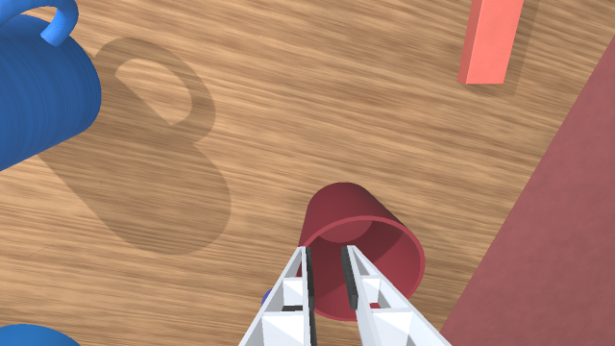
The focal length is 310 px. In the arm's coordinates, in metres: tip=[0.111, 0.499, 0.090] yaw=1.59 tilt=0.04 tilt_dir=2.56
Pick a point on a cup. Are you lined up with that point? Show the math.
Cup: pixel (366, 235)
Where the gripper would land: (306, 139)
Error right in the picture ≈ 0.052 m
Error up in the picture ≈ -0.087 m
Picture right, in the arm's axes = (cos(yaw), sin(yaw)) = (cos(1.59), sin(1.59)) = (-0.019, 1.000)
Picture up, in the arm's axes = (-sin(yaw), cos(yaw)) = (-1.000, -0.019)
Move = error right × picture right + error up × picture up = 0.052 × (-0.019, 1.000) + (-0.087) × (-1.000, -0.019) = (0.086, 0.054) m
Target = tip + move = (0.111, 0.499) + (0.086, 0.054) = (0.197, 0.553) m
Distance to move = √(0.086² + 0.054²) = 0.102 m
Lined up (within 0.02 m)? 0.102 ≥ 0.02, so no
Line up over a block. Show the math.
Block: pixel (488, 41)
Where the gripper would land: (306, 139)
Error right in the picture ≈ 0.121 m
Error up in the picture ≈ 0.070 m
Picture right, in the arm's axes = (cos(yaw), sin(yaw)) = (cos(1.59), sin(1.59)) = (-0.019, 1.000)
Picture up, in the arm's axes = (-sin(yaw), cos(yaw)) = (-1.000, -0.019)
Move = error right × picture right + error up × picture up = 0.121 × (-0.019, 1.000) + 0.070 × (-1.000, -0.019) = (-0.072, 0.120) m
Target = tip + move = (0.111, 0.499) + (-0.072, 0.120) = (0.039, 0.619) m
Distance to move = √((-0.072)² + 0.120²) = 0.140 m
Lined up to begin with (within 0.02 m)? 0.140 ≥ 0.02, so no
